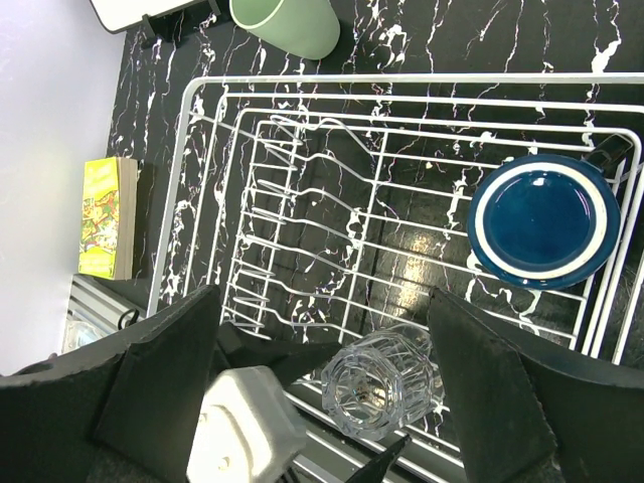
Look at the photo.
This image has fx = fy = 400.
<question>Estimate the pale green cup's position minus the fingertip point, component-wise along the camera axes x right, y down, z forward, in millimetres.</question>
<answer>-20, -234, 236</answer>
